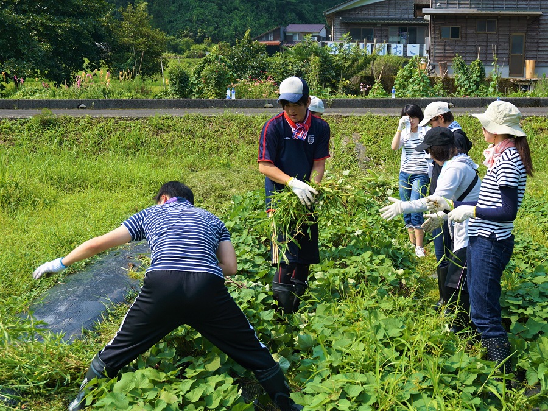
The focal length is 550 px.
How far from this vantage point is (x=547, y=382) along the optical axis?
3.10 m

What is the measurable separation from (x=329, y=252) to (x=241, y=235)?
0.88m

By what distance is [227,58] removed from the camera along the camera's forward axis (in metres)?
17.0

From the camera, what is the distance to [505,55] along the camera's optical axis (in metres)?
24.9

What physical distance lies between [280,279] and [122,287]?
3.99ft

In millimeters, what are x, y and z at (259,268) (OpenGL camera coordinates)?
(-116, -515, -4441)

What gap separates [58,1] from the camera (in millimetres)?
19172

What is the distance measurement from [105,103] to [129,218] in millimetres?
10100

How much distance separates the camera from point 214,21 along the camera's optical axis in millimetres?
46531

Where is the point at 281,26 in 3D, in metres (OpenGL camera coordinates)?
(0.67, 15.80, -48.19)

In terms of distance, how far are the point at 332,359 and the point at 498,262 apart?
114 centimetres

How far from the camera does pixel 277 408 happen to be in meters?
3.02

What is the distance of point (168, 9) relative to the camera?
150 ft

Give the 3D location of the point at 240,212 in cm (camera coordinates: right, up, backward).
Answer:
(-35, -8, -572)

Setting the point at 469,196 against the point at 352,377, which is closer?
the point at 352,377

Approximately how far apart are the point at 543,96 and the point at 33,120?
39.4 ft

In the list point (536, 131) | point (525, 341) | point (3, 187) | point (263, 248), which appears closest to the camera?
point (525, 341)

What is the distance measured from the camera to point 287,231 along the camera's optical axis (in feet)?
12.5

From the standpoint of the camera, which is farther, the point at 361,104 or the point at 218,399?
the point at 361,104

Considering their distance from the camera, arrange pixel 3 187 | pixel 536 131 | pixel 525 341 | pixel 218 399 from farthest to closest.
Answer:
pixel 536 131, pixel 3 187, pixel 525 341, pixel 218 399

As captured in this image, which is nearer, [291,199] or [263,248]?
[291,199]

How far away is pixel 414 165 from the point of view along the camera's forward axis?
17.8ft

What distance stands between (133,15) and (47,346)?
82.4 feet
